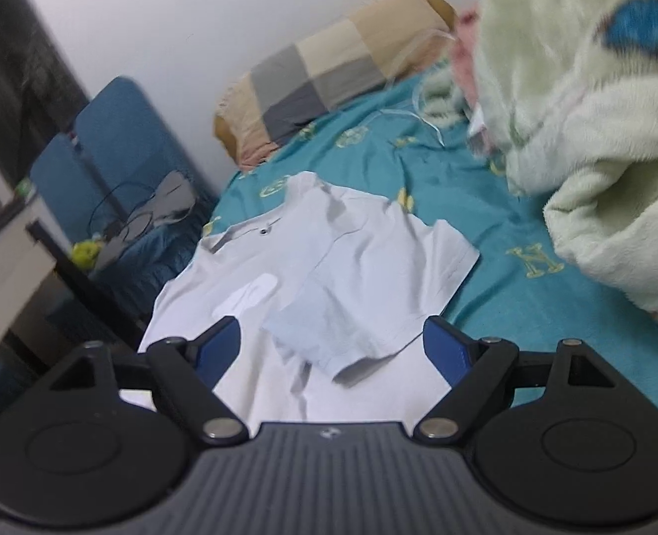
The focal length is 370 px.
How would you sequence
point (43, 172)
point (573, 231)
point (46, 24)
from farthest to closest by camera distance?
point (43, 172) → point (46, 24) → point (573, 231)

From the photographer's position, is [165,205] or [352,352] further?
[165,205]

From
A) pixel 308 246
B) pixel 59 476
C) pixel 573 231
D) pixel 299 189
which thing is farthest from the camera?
pixel 299 189

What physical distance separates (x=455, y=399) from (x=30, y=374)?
1.92m

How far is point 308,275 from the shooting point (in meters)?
0.41

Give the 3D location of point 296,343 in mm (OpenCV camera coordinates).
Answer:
(-27, 63, 302)

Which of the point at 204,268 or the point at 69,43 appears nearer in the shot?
the point at 204,268

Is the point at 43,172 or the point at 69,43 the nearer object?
the point at 69,43

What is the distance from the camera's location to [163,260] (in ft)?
3.42

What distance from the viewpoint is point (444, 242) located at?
33.0 centimetres

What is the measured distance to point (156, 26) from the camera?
3.202 feet

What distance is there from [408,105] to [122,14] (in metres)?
1.09

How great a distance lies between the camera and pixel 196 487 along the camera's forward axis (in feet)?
0.14

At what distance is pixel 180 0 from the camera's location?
0.93m

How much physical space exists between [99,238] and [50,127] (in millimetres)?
685

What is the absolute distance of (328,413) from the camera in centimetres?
26.6

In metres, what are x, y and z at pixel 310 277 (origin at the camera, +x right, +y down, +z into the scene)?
(-0.020, 0.011, 0.400)

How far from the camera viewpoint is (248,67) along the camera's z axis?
1.08m

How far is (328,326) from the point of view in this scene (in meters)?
0.31

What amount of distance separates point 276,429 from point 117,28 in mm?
1472

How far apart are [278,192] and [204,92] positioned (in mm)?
710

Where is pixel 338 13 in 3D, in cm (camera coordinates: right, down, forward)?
(3.0, -78.9, 96.1)

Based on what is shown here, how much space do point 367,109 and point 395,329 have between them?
617 millimetres
